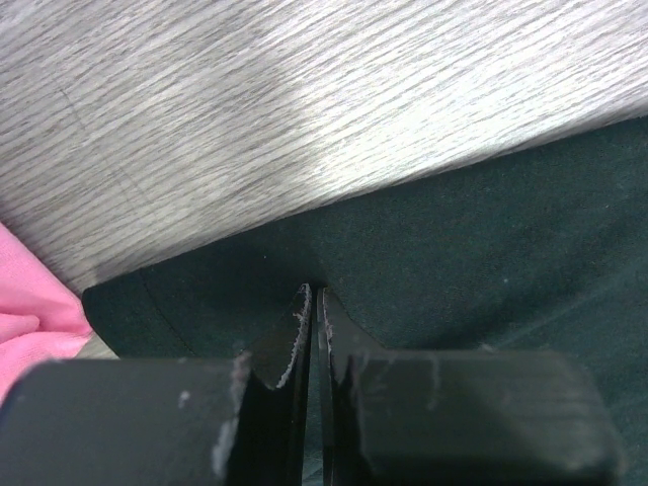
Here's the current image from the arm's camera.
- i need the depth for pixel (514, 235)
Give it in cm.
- 14.0 cm
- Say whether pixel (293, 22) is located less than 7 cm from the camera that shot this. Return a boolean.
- false
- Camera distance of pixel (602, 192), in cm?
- 13.5 cm
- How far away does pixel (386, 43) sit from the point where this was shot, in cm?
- 12.3 cm
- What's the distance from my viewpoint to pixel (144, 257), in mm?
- 141 mm
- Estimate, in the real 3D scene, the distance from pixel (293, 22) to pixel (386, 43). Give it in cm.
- 2.9 cm
